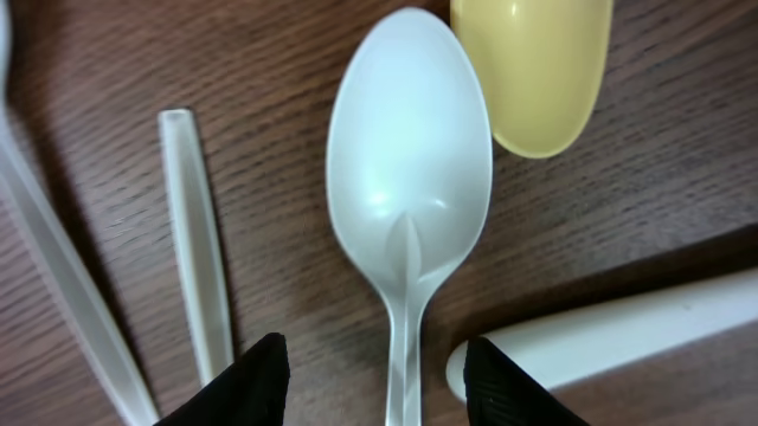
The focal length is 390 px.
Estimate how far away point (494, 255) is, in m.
0.103
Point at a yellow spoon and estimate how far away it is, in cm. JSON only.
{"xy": [539, 71], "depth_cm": 8.2}
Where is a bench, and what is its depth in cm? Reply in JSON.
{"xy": [142, 71], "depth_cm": 9.2}
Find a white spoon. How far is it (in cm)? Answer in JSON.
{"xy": [409, 178], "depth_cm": 9.0}
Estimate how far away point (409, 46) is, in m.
0.078
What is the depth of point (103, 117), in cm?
9.5
